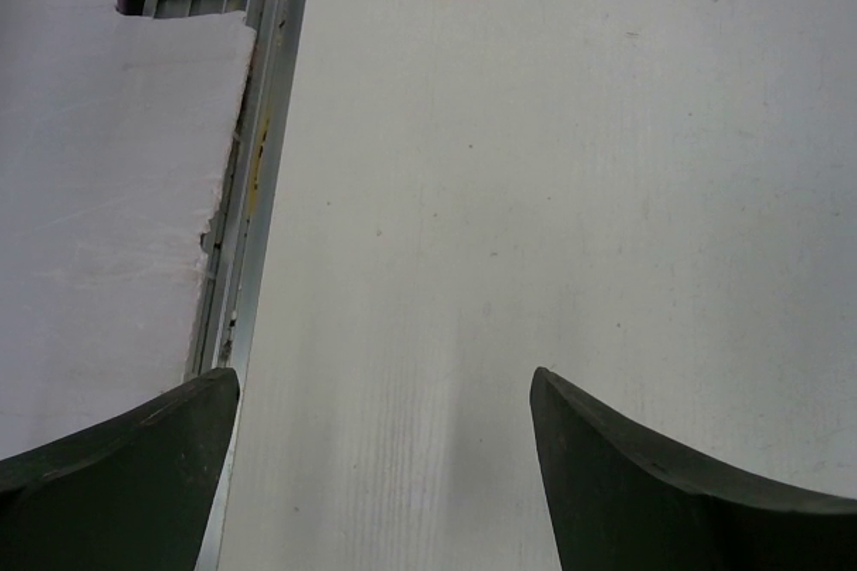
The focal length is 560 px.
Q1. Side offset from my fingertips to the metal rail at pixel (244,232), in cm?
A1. 9.3 centimeters to the left, approximately.

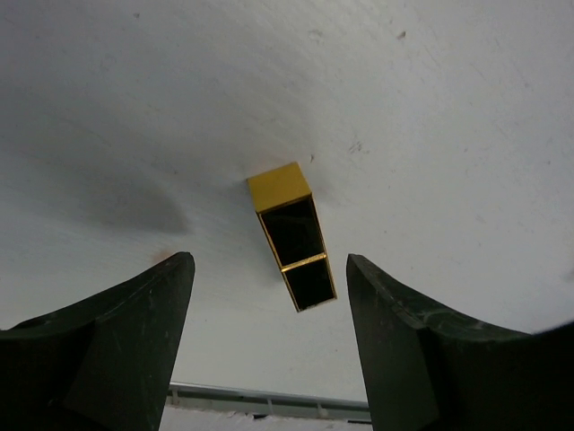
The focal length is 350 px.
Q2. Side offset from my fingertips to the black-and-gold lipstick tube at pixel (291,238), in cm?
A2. 1.0 centimeters to the right, approximately.

